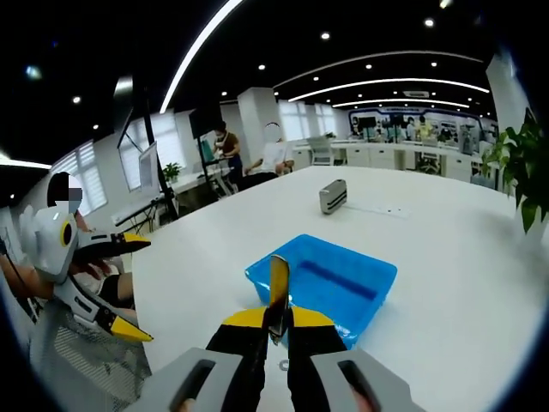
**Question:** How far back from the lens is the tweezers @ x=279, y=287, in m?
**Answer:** It's roughly 0.080 m from the lens.

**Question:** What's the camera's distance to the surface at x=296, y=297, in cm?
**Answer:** Approximately 24.1 cm.

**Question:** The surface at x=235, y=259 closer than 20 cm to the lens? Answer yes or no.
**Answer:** No

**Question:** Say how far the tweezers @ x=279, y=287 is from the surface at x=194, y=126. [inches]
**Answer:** I'd say 84.3 in.

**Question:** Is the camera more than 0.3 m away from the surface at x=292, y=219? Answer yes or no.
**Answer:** Yes

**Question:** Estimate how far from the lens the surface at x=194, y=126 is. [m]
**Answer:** The camera is 1.691 m from the surface at x=194, y=126.

